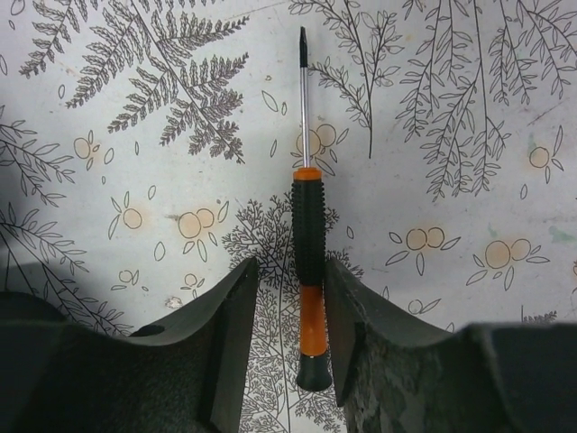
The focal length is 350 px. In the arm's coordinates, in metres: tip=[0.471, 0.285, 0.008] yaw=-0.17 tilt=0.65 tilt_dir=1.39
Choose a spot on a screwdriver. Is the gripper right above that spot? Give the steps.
Screwdriver: pixel (313, 378)
Going straight down, the gripper lands at: (290, 262)
Error right in the image ≈ 0.009 m
Error up in the image ≈ -0.048 m
Image right, in the arm's axes = (cos(yaw), sin(yaw)) = (cos(-0.17), sin(-0.17)) = (0.986, -0.169)
Image up, in the arm's axes = (-sin(yaw), cos(yaw)) = (0.169, 0.986)
Move = error right * image right + error up * image up = 0.009 * (0.986, -0.169) + (-0.048) * (0.169, 0.986) = (0.001, -0.049) m
New position = tip + move = (0.471, 0.285) + (0.001, -0.049) = (0.472, 0.236) m
Length of the move = sqrt(0.001^2 + (-0.049)^2) = 0.049 m
Lined up (within 0.02 m)? 0.049 >= 0.02, so no
